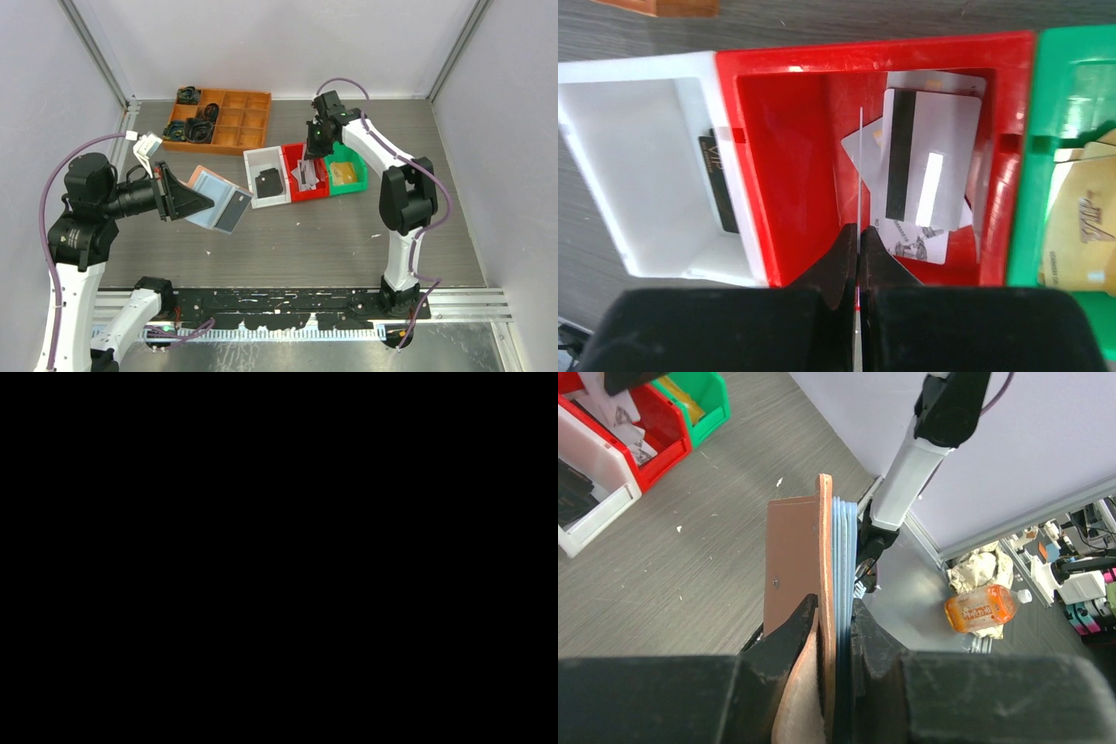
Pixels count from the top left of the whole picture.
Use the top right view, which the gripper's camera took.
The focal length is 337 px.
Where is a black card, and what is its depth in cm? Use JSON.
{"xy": [717, 190], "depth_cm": 26.6}
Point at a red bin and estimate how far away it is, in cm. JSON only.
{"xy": [788, 155], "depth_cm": 17.5}
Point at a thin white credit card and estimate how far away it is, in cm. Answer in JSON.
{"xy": [859, 163], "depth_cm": 21.8}
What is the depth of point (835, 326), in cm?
4.8
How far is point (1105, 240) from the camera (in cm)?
18.3
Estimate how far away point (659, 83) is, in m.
0.23
